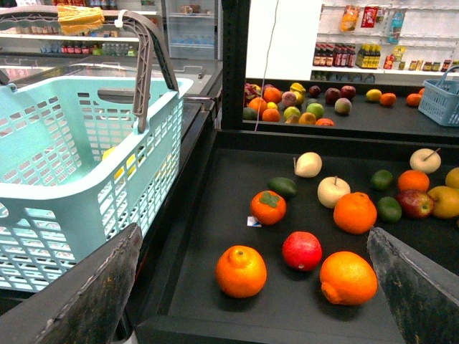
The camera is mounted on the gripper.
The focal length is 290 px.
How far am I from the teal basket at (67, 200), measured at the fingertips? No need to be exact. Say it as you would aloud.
one hundred seventy-eight millimetres

